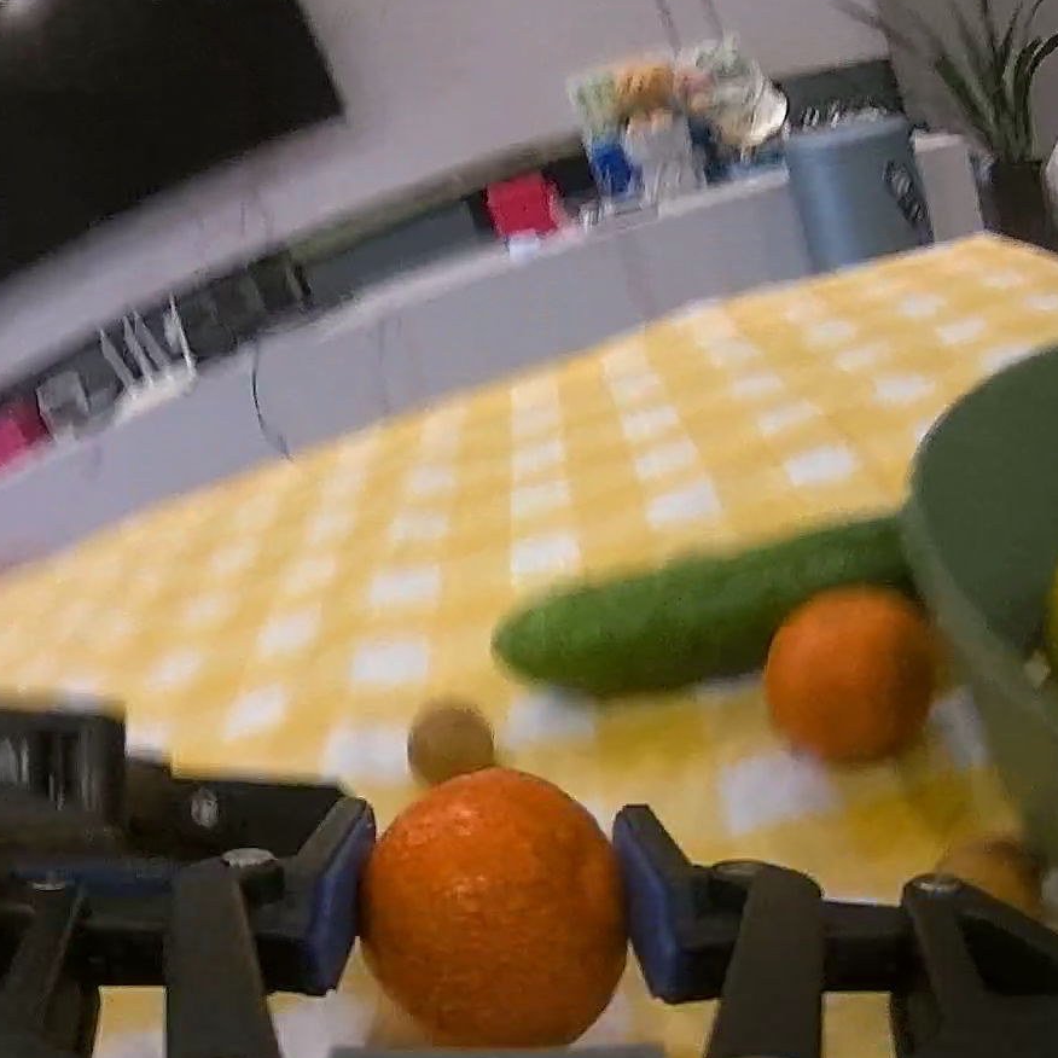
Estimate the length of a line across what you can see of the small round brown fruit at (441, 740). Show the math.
Physical size ~ 2.5 cm
Endpoints: (409, 751), (489, 725)
Size in the image = sqrt((489 - 409)**2 + (751 - 725)**2) = 84 px
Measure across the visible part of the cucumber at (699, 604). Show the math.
Physical size ~ 3.5 cm
Endpoints: (689, 557), (716, 676)
Size in the image = sqrt((716 - 689)**2 + (676 - 557)**2) = 122 px
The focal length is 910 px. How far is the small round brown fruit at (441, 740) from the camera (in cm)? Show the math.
Depth = focal length * physical size / size in the image = 910 * 2.5 / 84 = 27.1 cm
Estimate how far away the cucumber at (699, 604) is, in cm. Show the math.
Depth = focal length * physical size / size in the image = 910 * 3.5 / 122 = 26.1 cm
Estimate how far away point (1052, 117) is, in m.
1.66
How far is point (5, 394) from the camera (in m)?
1.96
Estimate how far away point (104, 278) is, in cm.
183.3
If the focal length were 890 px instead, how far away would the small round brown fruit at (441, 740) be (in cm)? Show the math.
Depth = focal length * physical size / size in the image = 890 * 2.5 / 84 = 26.5 cm
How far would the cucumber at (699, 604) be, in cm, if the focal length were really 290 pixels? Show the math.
Depth = focal length * physical size / size in the image = 290 * 3.5 / 122 = 8.3 cm
